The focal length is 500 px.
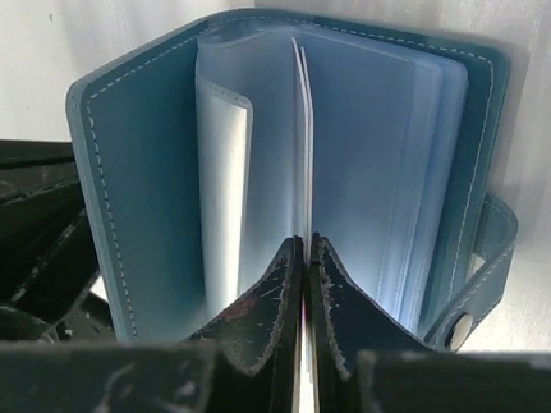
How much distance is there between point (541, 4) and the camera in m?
0.11

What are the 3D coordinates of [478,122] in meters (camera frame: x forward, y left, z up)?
(0.120, -0.051, 0.021)

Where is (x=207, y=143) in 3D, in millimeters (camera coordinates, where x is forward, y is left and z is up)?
(135, 18, 17)

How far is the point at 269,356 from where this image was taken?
0.227ft

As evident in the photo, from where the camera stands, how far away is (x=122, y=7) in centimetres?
19.7

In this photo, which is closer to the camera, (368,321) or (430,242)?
(368,321)

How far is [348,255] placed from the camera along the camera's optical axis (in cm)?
15.0

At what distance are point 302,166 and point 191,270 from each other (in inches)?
1.88

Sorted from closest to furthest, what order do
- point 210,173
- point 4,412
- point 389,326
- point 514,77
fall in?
point 4,412 → point 389,326 → point 514,77 → point 210,173

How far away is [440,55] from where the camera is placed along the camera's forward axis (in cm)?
12.0

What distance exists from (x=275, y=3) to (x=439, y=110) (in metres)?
0.07

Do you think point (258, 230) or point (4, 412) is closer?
point (4, 412)

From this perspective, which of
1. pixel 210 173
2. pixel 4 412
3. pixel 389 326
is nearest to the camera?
pixel 4 412

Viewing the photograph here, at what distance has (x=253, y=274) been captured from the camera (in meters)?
0.15

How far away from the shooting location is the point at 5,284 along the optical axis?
0.18 m

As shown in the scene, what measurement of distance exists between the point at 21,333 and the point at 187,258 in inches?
3.02

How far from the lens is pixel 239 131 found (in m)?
0.13

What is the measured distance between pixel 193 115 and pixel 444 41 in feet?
0.23

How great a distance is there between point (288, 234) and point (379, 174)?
0.04 meters

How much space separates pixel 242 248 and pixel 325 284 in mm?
49

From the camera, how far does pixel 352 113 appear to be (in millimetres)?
132

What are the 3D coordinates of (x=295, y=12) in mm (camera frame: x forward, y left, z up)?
(147, -6, 58)

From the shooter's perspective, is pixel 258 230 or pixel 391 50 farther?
pixel 258 230
